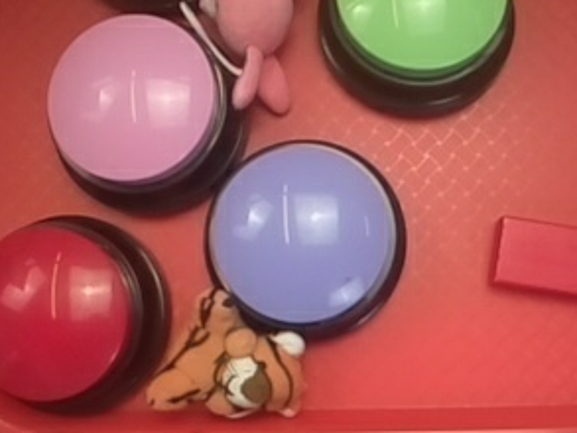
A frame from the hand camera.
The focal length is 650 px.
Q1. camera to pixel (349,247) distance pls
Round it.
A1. 26 cm

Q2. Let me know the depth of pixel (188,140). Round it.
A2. 28 cm

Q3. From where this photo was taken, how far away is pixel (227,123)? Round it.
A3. 29 cm

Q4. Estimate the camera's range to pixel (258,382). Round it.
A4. 26 cm

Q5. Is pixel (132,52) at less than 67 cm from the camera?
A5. yes

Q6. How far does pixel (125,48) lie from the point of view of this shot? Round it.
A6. 29 cm

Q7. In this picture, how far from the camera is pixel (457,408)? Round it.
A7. 27 cm

